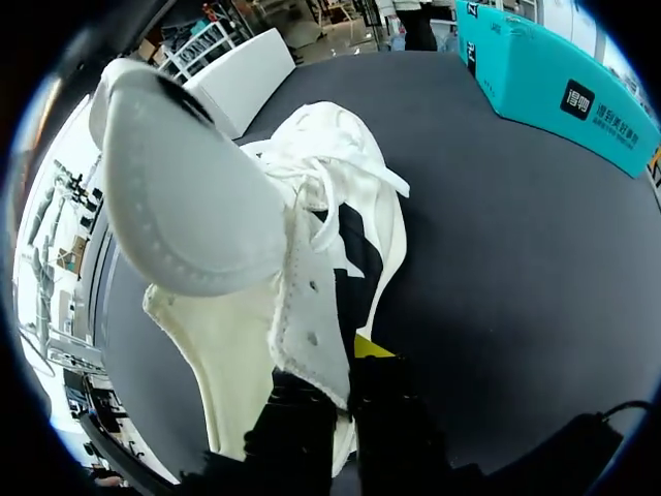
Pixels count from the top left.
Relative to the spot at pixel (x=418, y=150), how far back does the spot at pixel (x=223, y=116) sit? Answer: Estimated 5.5 centimeters.
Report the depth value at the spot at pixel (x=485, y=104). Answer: Looks like 20.9 centimeters.
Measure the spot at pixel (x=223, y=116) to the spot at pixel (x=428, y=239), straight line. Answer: About 35.7 centimeters, straight-line.
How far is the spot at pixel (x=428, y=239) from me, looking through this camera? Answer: The spot at pixel (x=428, y=239) sits about 17.2 centimeters away.
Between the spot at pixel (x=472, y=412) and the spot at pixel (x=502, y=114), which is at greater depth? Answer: The spot at pixel (x=502, y=114) is further away.
